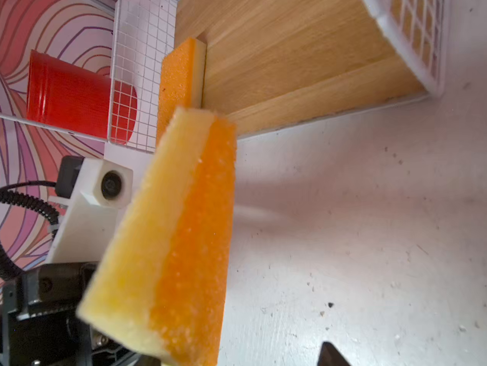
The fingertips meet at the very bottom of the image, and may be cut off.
How far off is the orange sponge at (182, 69) from the hand's fingertips (inches)? Roughly is fine. Spell it out. Eleven inches.
